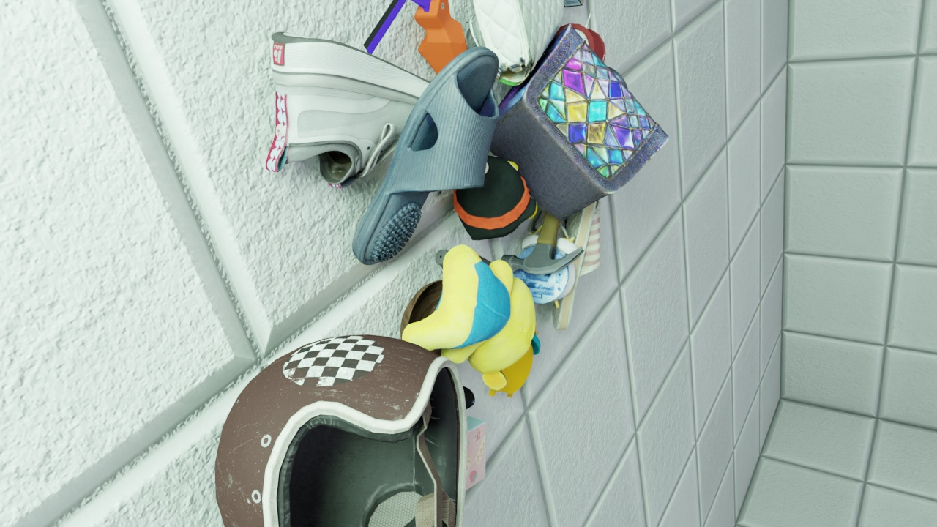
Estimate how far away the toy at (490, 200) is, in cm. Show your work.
Edge pixels: (488, 156), (525, 221)
Real span parallel to the image plane ≈ 9.4 cm
Span in the image = √((525 − 488)² + (221 − 156)²) = 75 px
Focal length ≈ 670 px
Distance from the camera = focal length × real span ÷ span in the image = 670 × 9.4 ÷ 75 = 84.0 cm
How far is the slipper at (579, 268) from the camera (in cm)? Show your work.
Edge pixels: (588, 206), (565, 329)
Real span parallel to the image plane ≈ 20.0 cm
Span in the image = √((588 − 565)² + (329 − 206)²) = 125 px
Distance from the camera = focal length × real span ÷ span in the image = 670 × 20.0 ÷ 125 = 107.2 cm
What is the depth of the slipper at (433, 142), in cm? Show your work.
Edge pixels: (481, 47), (379, 263)
Real span parallel to the image plane ≈ 24.3 cm
Span in the image = √((481 − 379)² + (263 − 47)²) = 239 px
Distance from the camera = focal length × real span ÷ span in the image = 670 × 24.3 ÷ 239 = 68.1 cm
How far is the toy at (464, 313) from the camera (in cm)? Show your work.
Edge pixels: (409, 322), (523, 384)
Real span parallel to the image plane ≈ 16.1 cm
Span in the image = √((523 − 409)² + (384 − 322)²) = 130 px
Distance from the camera = focal length × real span ÷ span in the image = 670 × 16.1 ÷ 130 = 83.0 cm
